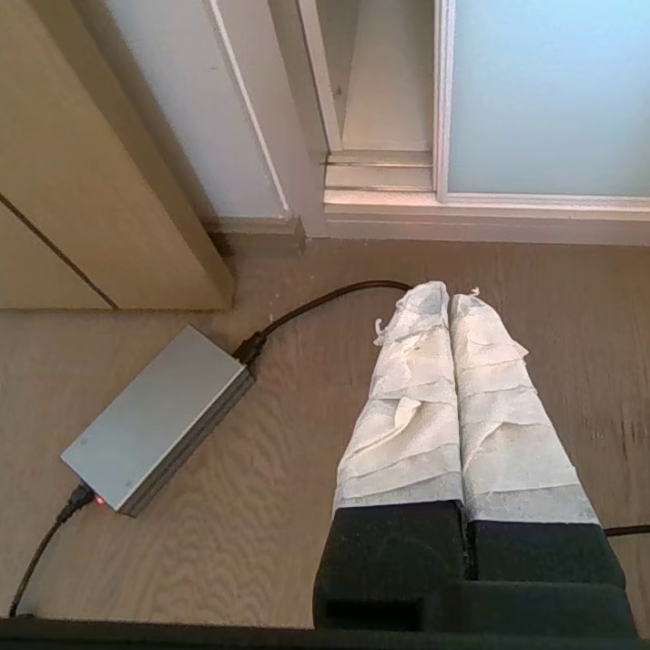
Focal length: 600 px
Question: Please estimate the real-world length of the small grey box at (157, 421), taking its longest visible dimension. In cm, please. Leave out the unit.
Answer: 20.6

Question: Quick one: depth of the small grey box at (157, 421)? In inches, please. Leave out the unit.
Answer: 27.1

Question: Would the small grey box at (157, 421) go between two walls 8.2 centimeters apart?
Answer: nope

